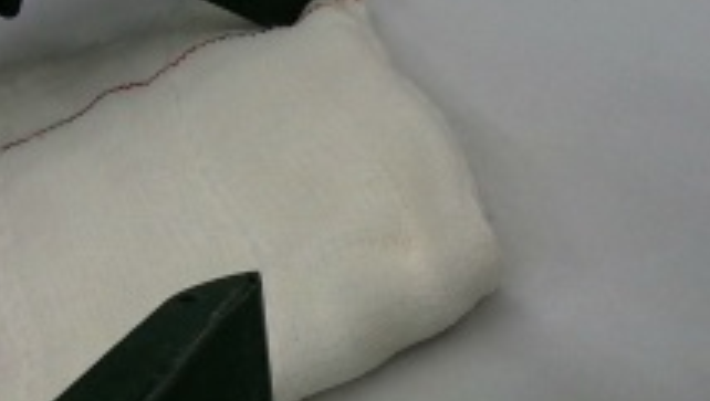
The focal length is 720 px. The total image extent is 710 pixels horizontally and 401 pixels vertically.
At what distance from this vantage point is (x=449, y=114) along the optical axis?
7.13 inches

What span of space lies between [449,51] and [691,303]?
98 mm

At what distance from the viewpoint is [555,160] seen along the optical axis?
0.524 ft

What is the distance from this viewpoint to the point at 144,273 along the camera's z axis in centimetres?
17.2

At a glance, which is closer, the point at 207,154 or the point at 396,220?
the point at 396,220

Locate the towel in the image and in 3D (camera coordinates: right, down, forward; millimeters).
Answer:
(194,180), at (-37, -4, 182)

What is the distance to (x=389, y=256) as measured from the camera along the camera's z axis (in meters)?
0.14

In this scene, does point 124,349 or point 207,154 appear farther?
point 207,154

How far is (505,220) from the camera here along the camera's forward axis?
0.15m

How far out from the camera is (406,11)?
213 millimetres

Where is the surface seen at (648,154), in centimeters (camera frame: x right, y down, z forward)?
(6.5, -1.1, 15.2)

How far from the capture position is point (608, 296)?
0.440 feet

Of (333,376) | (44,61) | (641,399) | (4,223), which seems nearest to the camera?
(641,399)

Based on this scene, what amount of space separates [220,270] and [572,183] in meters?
0.08

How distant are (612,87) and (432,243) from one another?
6.2cm

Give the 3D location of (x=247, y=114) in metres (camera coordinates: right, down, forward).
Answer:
(-0.025, -0.021, 0.187)

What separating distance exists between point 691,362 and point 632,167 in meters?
0.05

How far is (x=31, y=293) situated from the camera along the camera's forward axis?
18.3 centimetres
